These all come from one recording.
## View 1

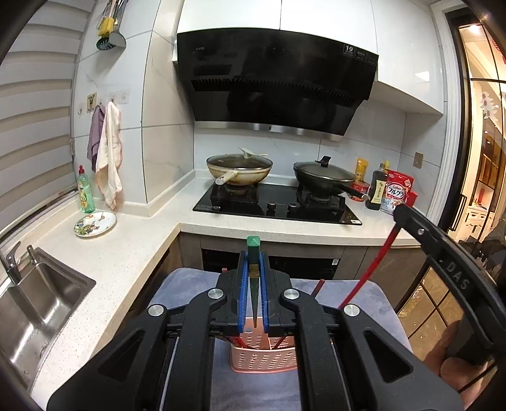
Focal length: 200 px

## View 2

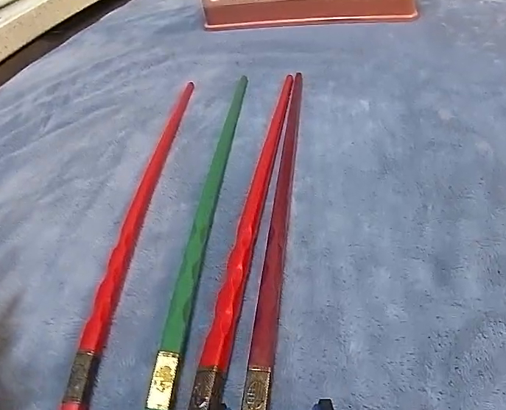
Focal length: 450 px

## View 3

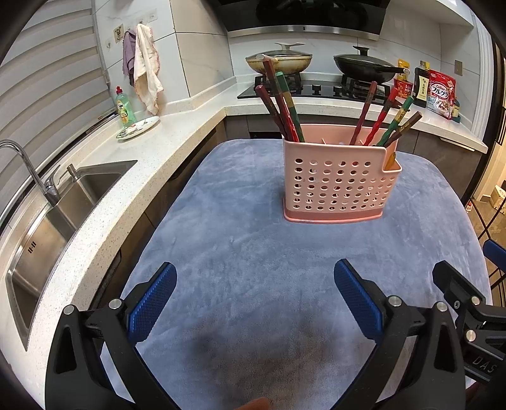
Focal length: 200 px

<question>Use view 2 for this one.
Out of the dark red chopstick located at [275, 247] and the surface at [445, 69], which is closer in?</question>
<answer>the dark red chopstick located at [275, 247]</answer>
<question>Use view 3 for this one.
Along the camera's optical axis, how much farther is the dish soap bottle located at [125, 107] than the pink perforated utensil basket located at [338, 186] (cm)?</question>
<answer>43.1 cm behind.</answer>
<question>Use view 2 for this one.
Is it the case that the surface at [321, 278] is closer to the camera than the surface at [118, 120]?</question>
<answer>yes</answer>
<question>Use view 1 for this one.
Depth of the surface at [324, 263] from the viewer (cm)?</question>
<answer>Its depth is about 77.2 cm.</answer>
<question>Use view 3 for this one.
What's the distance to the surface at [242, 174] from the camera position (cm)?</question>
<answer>Close to 42.6 cm.</answer>
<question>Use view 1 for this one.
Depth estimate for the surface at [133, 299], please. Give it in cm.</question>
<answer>38.4 cm.</answer>
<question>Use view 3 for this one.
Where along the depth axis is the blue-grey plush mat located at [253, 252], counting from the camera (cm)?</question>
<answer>Estimated at 28.3 cm.</answer>
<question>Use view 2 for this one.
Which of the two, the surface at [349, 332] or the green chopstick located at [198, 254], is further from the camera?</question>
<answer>The green chopstick located at [198, 254] is further away.</answer>
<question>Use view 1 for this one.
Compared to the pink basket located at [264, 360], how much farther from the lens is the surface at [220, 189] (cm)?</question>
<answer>71.2 cm farther.</answer>
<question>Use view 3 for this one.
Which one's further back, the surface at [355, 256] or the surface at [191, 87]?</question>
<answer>The surface at [191, 87] is farther.</answer>
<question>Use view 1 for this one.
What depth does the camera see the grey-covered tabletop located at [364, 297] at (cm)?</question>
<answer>About 48.1 cm from the camera.</answer>
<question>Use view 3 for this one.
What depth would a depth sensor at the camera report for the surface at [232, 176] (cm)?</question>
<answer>The depth is 42.4 cm.</answer>
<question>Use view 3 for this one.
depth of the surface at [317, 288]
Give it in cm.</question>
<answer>23.2 cm, roughly.</answer>
